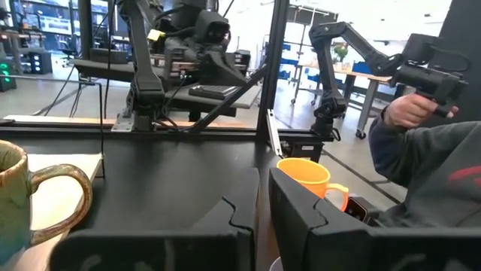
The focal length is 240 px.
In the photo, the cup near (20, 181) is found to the left of the gripper.
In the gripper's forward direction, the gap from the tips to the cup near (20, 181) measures 2.6 inches.
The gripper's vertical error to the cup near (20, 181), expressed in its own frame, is 1.6 inches down.
